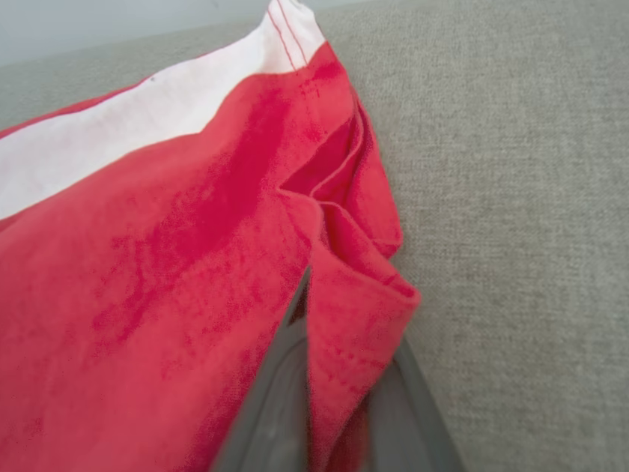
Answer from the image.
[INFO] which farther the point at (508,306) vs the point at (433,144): the point at (433,144)
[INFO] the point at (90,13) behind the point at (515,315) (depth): 12 inches
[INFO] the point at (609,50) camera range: 6 inches
